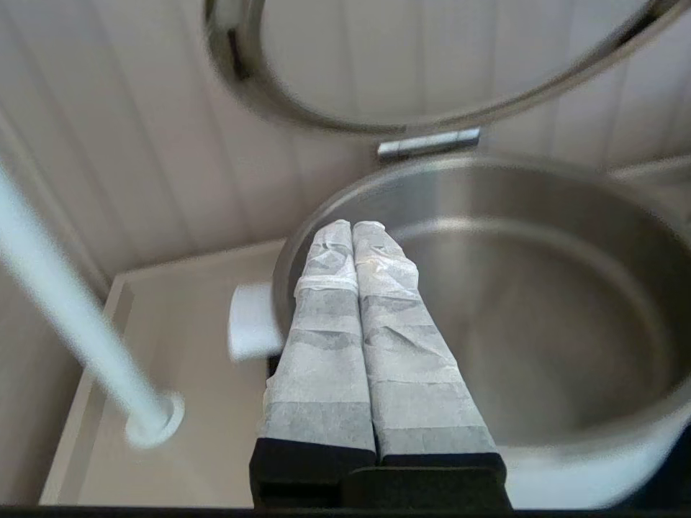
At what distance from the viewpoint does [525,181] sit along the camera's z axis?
0.490 metres

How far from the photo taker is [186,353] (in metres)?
0.488

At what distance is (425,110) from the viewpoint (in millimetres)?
524

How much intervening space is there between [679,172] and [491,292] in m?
0.305

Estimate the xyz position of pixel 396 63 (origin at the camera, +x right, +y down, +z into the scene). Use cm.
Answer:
(5.2, -20.0, 48.6)

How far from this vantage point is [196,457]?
0.398 meters

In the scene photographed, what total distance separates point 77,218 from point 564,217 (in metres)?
0.532

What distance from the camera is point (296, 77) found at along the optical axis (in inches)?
18.76

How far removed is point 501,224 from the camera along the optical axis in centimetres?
51.5

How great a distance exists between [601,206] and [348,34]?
28.5 centimetres

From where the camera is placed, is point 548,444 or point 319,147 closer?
point 548,444

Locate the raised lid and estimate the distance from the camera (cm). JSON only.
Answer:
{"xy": [419, 57], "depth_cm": 48.6}

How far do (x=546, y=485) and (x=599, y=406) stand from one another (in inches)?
5.38

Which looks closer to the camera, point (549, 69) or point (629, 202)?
point (629, 202)

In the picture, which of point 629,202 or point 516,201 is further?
point 516,201

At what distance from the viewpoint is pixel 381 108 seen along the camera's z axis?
51.4 centimetres

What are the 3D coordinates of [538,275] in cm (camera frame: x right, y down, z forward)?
(19.3, 1.6, 48.4)

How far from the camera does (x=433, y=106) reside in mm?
523
